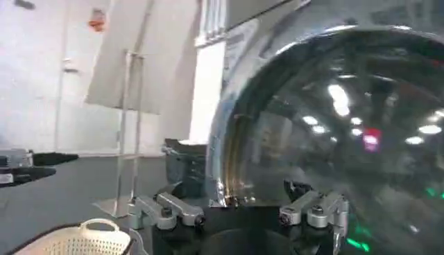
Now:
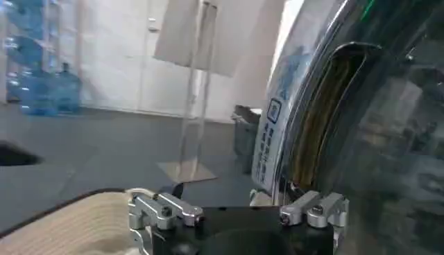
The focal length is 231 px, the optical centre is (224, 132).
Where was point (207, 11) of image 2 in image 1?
[135, 62]
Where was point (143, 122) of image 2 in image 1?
[64, 165]
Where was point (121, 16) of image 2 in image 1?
[30, 56]
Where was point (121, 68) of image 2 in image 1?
[32, 109]
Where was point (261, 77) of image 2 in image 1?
[184, 111]
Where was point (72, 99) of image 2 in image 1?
out of view
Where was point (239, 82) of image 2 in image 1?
[164, 116]
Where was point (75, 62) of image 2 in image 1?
out of view
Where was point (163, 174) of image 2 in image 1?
[101, 212]
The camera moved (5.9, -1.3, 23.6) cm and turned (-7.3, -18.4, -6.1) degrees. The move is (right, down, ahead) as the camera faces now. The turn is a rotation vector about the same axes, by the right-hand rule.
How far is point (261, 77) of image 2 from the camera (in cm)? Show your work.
In image 1: (184, 111)
Lens distortion: small
Corrected for the turn = (184, 111) rotated by (7.3, 18.4, 6.1) degrees = (263, 80)
Shift in y = 80 − 77 = 3 px, too small to triangulate
Estimated depth ≈ 292.6 cm
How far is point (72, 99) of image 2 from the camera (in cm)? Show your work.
In image 1: out of view, so can't triangulate
Estimated depth ≈ 252.2 cm
